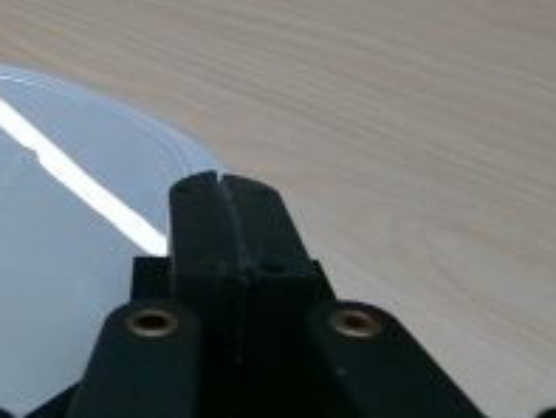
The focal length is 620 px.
1. What distance is the point at (348,244) from the camera at? Tell me briefly.
About 26.1 centimeters.
2. From the camera, how far is the point at (464,145)? Answer in a sentence.
The camera is 29.9 centimeters from the point at (464,145).
3. Checking: how far is the point at (402,52) from the point at (241,9)? Tell me briefly.
9.5 centimeters or so.
4. Which of the point at (481,275) and the point at (148,9) is the camera farther from? Answer in a sentence.
That's the point at (148,9).
5. Identify whichever of the point at (320,391) and the point at (241,9) lies farther from the camera. Answer in a sentence.
I'd go with the point at (241,9).
6. I'd like the distance from the camera to the point at (402,52). Tell me briefly.
Around 34.1 centimeters.
